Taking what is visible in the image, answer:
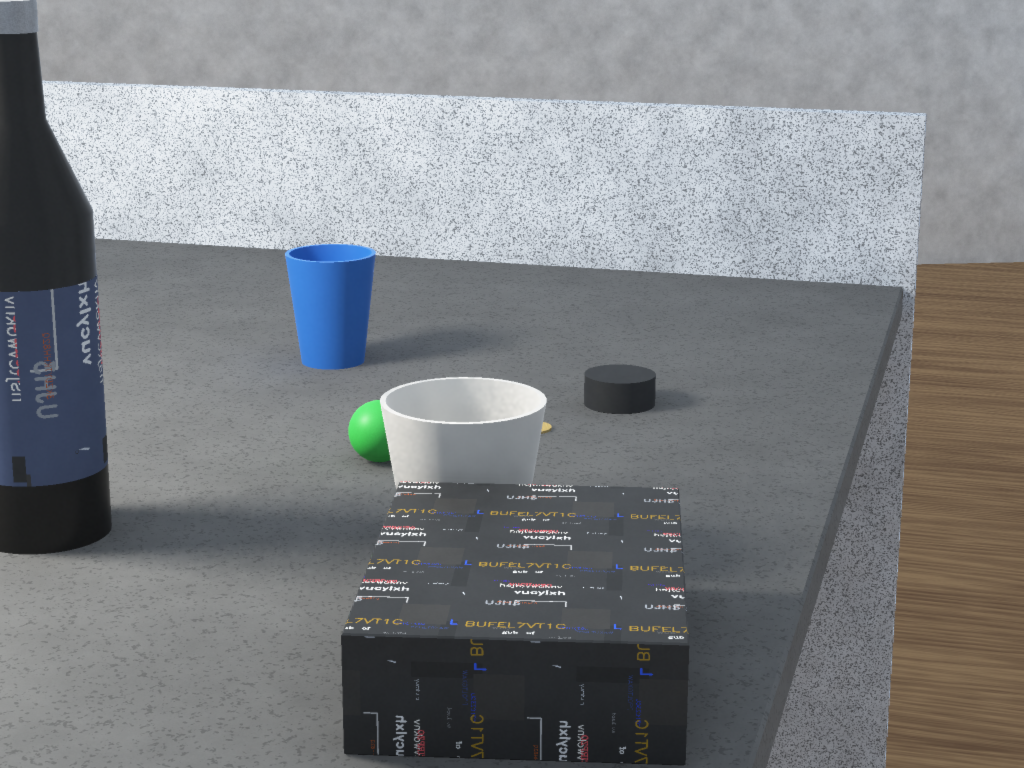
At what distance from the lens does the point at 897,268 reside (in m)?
1.686

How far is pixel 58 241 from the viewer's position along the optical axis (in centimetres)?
99.8

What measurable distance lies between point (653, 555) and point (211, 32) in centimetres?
375.1

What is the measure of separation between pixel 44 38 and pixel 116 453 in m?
3.401

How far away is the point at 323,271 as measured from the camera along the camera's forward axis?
1.381 m

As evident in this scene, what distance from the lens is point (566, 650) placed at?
78.6 centimetres

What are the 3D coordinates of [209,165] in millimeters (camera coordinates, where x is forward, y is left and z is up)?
(1839, 299, 216)

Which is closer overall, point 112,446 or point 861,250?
point 112,446

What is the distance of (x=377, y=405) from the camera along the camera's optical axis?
1182 mm

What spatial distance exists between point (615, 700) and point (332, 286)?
2.148ft

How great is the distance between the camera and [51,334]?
100.7cm

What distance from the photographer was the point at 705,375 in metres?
1.399

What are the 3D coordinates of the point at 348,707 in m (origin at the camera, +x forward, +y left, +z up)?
(0.800, 0.070, -0.139)

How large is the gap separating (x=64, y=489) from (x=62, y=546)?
0.109 feet

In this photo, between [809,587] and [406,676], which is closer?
[406,676]

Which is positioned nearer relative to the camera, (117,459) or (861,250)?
(117,459)

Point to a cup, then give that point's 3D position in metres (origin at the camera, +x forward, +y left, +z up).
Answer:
(331,302), at (1.391, 0.135, 0.061)

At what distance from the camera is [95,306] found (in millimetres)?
1033
